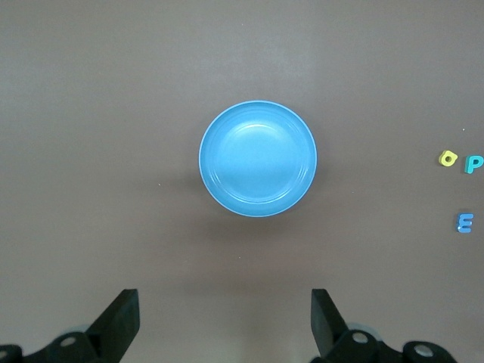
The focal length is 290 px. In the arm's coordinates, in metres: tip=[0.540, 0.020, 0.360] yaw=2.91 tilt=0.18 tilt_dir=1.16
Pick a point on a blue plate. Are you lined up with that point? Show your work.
Blue plate: at (259, 159)
Spot straight below the gripper: (244, 167)
Gap right in the picture ~ 0.025 m
Gap up in the picture ~ 0.013 m
Picture right, in the arm's axes = (cos(yaw), sin(yaw)) = (cos(2.91), sin(2.91)) = (-0.973, 0.230)
Picture up, in the arm's axes = (-sin(yaw), cos(yaw)) = (-0.230, -0.973)
Move = gap right * picture right + gap up * picture up = 0.025 * (-0.973, 0.230) + 0.013 * (-0.230, -0.973) = (-0.027, -0.007) m
Goal = tip + move = (0.540, 0.020) + (-0.027, -0.007) = (0.513, 0.013) m
Length of the move = sqrt((-0.027)**2 + (-0.007)**2) = 0.028 m
Lined up (within 0.02 m)? 0.028 >= 0.02, so no
